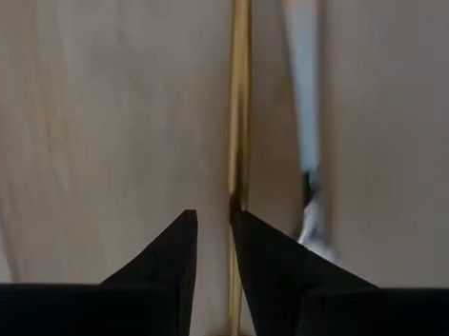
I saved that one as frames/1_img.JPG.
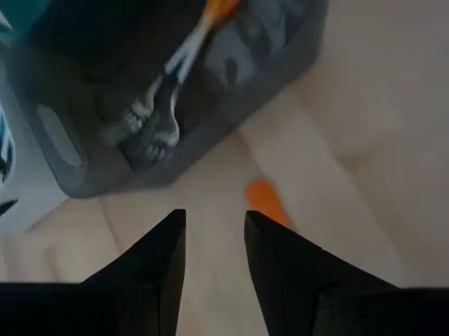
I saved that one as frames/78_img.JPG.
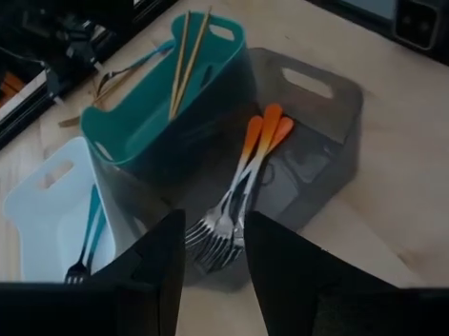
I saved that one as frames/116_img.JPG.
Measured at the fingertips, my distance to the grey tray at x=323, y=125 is nine inches.
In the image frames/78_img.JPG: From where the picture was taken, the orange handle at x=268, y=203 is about eight inches away.
